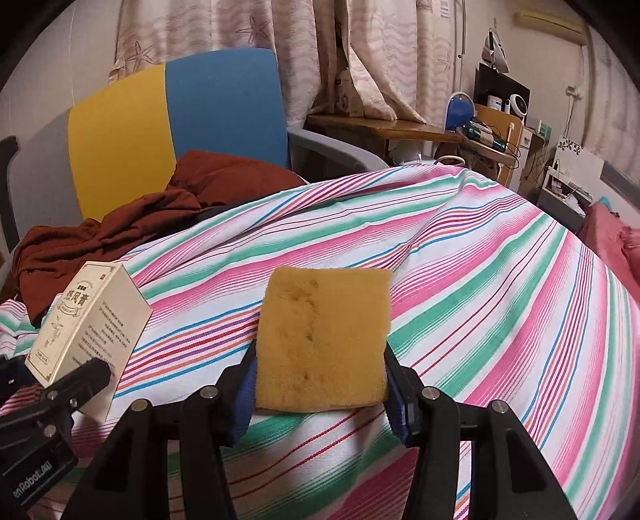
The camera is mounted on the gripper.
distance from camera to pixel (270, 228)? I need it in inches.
8.9 in

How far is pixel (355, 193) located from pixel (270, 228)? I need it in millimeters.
119 mm

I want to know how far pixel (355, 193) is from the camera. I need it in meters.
0.281 m

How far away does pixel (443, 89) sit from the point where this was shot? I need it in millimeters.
975 mm

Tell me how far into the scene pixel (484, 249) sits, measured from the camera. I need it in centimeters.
21.1 cm

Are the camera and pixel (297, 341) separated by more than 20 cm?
no

